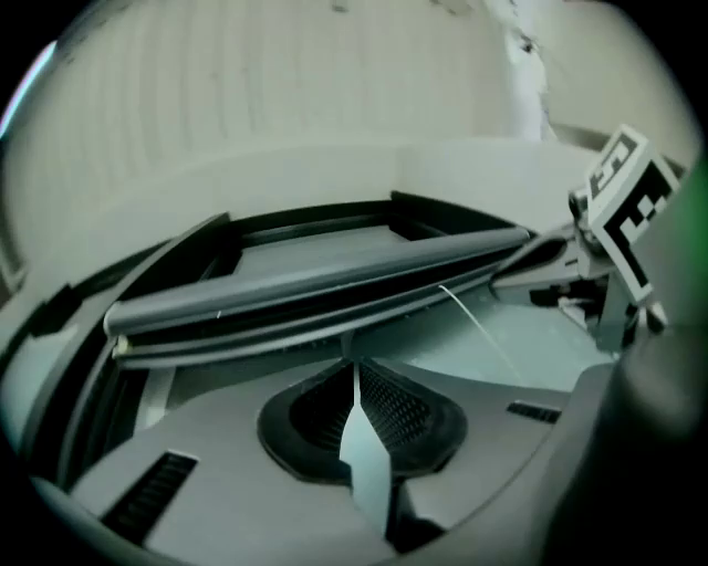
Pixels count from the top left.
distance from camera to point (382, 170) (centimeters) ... 80.3
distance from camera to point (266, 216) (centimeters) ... 69.1
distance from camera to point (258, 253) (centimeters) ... 64.4
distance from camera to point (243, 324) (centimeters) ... 14.5
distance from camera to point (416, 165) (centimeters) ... 69.2
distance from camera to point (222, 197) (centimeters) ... 59.5
